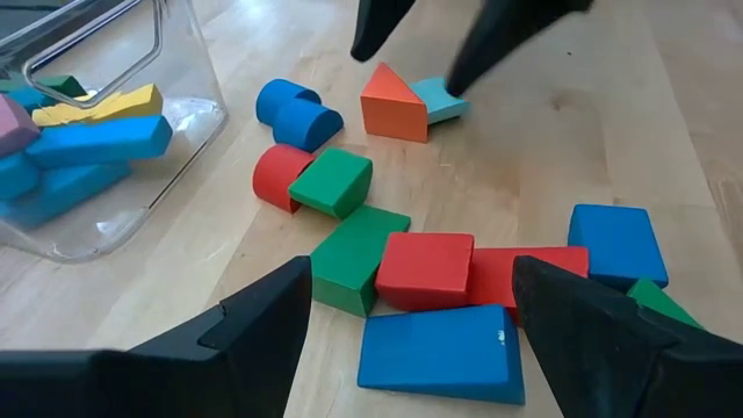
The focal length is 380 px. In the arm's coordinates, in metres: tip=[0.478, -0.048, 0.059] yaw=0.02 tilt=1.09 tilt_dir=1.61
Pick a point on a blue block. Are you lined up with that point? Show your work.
Blue block: pixel (442, 353)
Where the gripper would land, going straight down: (408, 345)
Error right in the image ≈ 0.013 m
Error up in the image ≈ -0.005 m
Image right, in the arm's axes = (cos(yaw), sin(yaw)) = (cos(0.02), sin(0.02)) = (1.000, 0.020)
Image up, in the arm's axes = (-sin(yaw), cos(yaw)) = (-0.020, 1.000)
Move = error right × image right + error up × image up = 0.013 × (1.000, 0.020) + (-0.005) × (-0.020, 1.000) = (0.013, -0.005) m
New position = tip + move = (0.478, -0.048) + (0.013, -0.005) = (0.491, -0.053) m
Length of the move = √(0.013² + (-0.005)²) = 0.014 m
Lined up (within 0.02 m)? 0.014 < 0.02, so yes
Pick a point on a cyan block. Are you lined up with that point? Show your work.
Cyan block: pixel (120, 139)
Where the gripper would land, going straight down: (408, 345)
Error right in the image ≈ -0.159 m
Error up in the image ≈ 0.117 m
Image right, in the arm's axes = (cos(yaw), sin(yaw)) = (cos(0.02), sin(0.02)) = (1.000, 0.020)
Image up, in the arm's axes = (-sin(yaw), cos(yaw)) = (-0.020, 1.000)
Move = error right × image right + error up × image up = -0.159 × (1.000, 0.020) + 0.117 × (-0.020, 1.000) = (-0.161, 0.114) m
New position = tip + move = (0.478, -0.048) + (-0.161, 0.114) = (0.317, 0.066) m
Length of the move = √((-0.161)² + 0.114²) = 0.197 m
Lined up (within 0.02 m)? 0.197 ≥ 0.02, so no
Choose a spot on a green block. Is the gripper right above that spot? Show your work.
Green block: pixel (346, 257)
Where the gripper would land, going straight down: (408, 345)
Error right in the image ≈ -0.024 m
Error up in the image ≈ 0.037 m
Image right, in the arm's axes = (cos(yaw), sin(yaw)) = (cos(0.02), sin(0.02)) = (1.000, 0.020)
Image up, in the arm's axes = (-sin(yaw), cos(yaw)) = (-0.020, 1.000)
Move = error right × image right + error up × image up = -0.024 × (1.000, 0.020) + 0.037 × (-0.020, 1.000) = (-0.025, 0.037) m
New position = tip + move = (0.478, -0.048) + (-0.025, 0.037) = (0.453, -0.011) m
Length of the move = √((-0.025)² + 0.037²) = 0.045 m
Lined up (within 0.02 m)? 0.045 ≥ 0.02, so no
